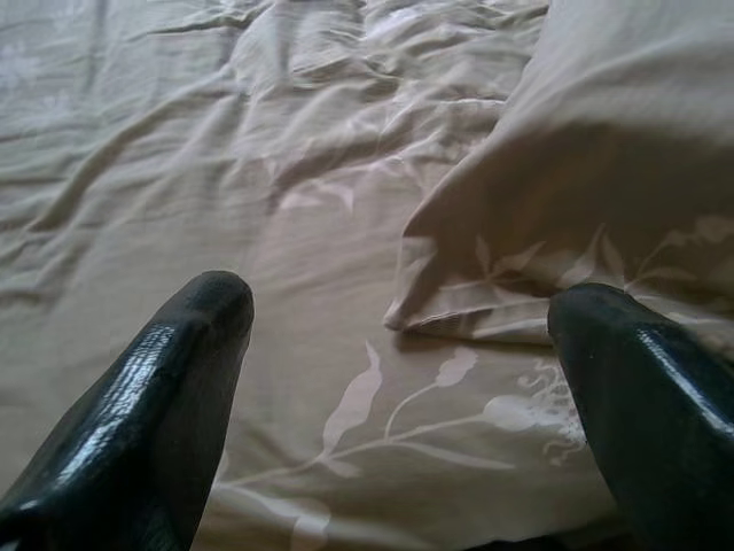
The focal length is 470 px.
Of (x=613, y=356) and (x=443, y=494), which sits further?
(x=443, y=494)

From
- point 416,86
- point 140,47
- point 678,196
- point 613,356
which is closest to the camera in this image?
point 613,356

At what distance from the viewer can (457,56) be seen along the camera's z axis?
17.76 inches

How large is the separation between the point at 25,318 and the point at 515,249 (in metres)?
0.339

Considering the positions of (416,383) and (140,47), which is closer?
(416,383)

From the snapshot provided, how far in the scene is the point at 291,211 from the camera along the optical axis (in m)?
0.357

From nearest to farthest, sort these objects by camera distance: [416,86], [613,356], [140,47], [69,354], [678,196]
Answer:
1. [613,356]
2. [678,196]
3. [69,354]
4. [416,86]
5. [140,47]

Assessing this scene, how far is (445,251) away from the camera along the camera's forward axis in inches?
11.90

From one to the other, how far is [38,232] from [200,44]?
10.39 inches

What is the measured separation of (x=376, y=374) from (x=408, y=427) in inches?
1.44

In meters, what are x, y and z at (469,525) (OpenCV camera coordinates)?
(0.055, 0.137, 0.253)

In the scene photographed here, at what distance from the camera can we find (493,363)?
278 mm

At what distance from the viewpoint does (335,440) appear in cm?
26.4

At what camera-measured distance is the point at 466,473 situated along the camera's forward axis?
0.835ft

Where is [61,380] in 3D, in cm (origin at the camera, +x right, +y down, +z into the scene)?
(-19.8, 6.6, 29.4)

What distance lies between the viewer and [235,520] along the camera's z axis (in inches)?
9.87

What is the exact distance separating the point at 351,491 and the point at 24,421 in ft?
0.674

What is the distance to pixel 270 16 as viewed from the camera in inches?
20.07

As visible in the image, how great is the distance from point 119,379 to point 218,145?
14.81 inches

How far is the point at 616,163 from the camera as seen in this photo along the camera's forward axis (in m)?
0.252

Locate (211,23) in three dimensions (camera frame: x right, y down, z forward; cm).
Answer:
(-17.7, -28.5, 51.1)

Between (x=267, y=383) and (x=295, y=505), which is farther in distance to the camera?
(x=267, y=383)

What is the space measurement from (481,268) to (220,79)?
0.327 meters
